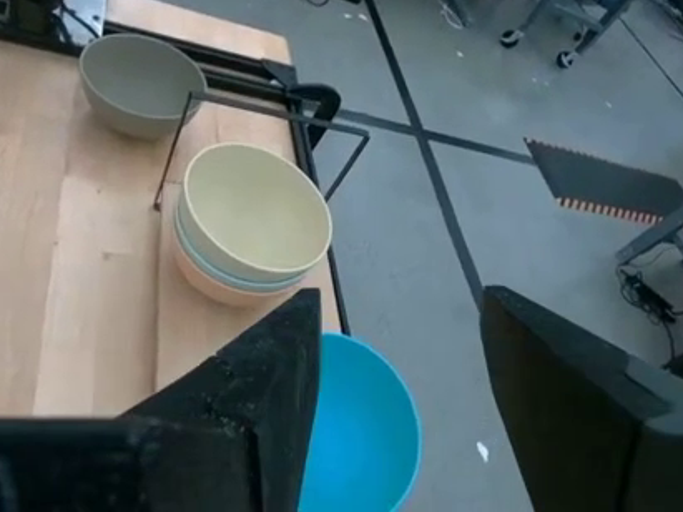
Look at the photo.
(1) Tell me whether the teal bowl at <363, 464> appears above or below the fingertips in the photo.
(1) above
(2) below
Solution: (2) below
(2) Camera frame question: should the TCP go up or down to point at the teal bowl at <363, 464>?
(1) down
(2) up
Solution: (1) down
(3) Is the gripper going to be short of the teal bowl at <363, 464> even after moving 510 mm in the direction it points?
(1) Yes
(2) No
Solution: (2) No
